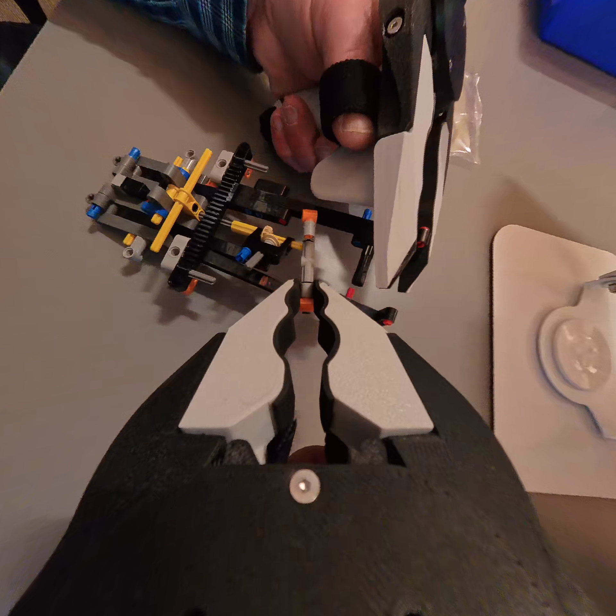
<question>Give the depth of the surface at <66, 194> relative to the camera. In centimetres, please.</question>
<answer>17.2</answer>
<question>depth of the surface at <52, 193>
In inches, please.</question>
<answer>6.7</answer>
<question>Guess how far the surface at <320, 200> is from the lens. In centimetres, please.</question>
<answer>21.1</answer>
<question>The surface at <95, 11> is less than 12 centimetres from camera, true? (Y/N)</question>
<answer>N.</answer>
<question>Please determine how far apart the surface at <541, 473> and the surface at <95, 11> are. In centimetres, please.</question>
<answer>50.0</answer>
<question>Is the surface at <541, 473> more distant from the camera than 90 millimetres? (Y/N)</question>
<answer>Y.</answer>
